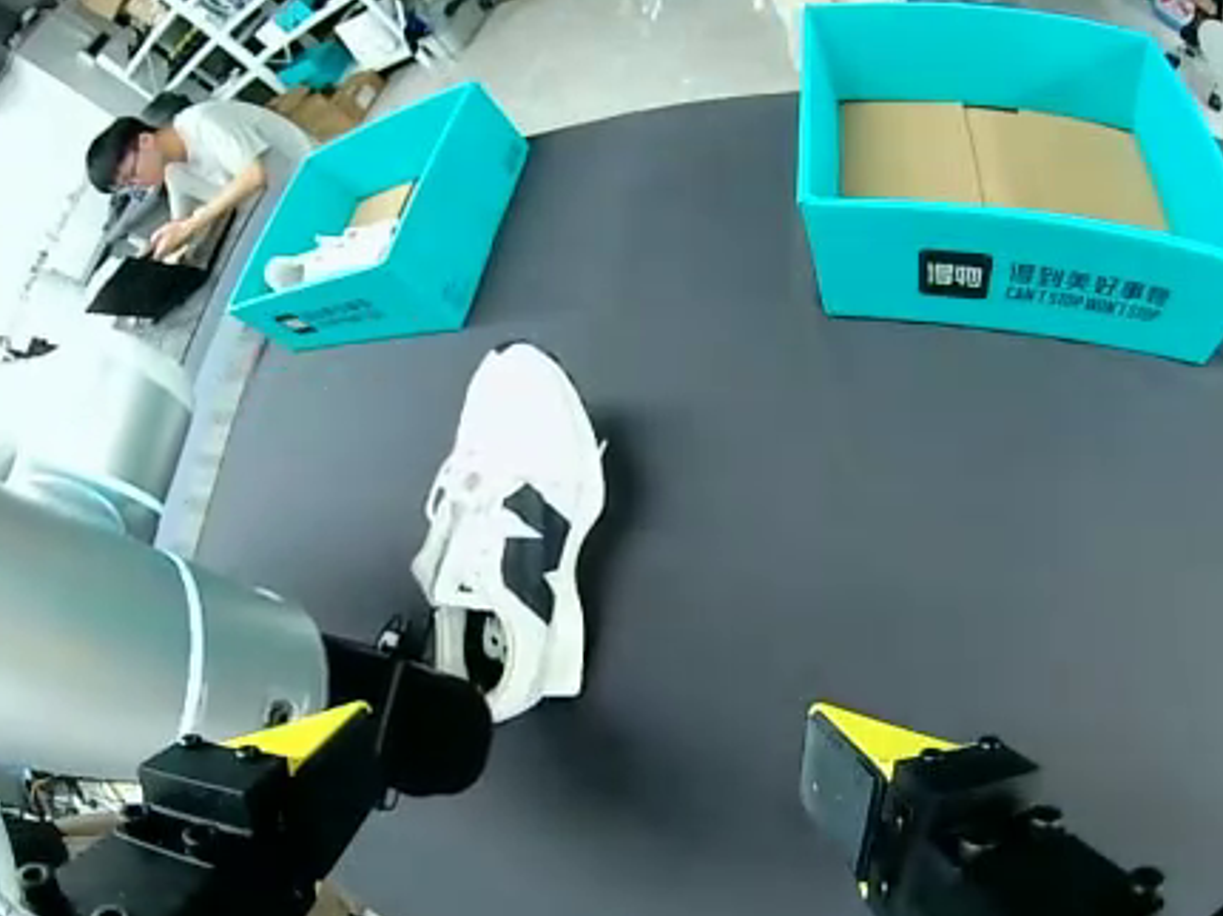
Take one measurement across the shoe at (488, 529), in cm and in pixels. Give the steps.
Actual size: about 11.6 cm
Edges: (430, 522), (585, 541)
Apparent size = sqrt((585 - 430)^2 + (541 - 522)^2) = 156 px
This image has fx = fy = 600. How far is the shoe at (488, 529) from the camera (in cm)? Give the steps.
Depth = focal length * actual size / apparent size = 600 * 11.6 / 156 = 44.6 cm
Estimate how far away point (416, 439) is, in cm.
63.8
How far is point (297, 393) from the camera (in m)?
0.788
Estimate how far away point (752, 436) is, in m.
0.468
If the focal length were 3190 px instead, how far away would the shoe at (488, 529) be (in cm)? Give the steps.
Depth = focal length * actual size / apparent size = 3190 * 11.6 / 156 = 237.2 cm
